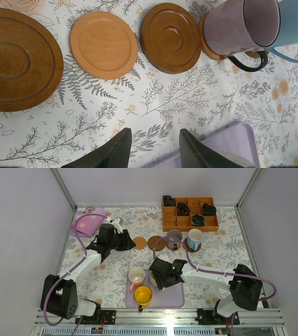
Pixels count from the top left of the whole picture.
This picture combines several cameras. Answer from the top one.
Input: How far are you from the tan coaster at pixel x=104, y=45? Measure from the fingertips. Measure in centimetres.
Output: approx. 16.2cm
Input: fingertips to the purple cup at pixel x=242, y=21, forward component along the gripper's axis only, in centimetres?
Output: approx. 17.3cm
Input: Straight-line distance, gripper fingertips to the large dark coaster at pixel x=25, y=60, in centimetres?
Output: approx. 17.4cm
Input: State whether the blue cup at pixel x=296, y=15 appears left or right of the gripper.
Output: right
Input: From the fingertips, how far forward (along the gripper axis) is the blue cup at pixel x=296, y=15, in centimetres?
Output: approx. 22.4cm
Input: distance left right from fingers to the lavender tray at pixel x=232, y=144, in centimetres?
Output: 14.7cm to the right
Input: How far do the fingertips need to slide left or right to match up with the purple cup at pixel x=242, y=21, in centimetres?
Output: 11.6cm to the right
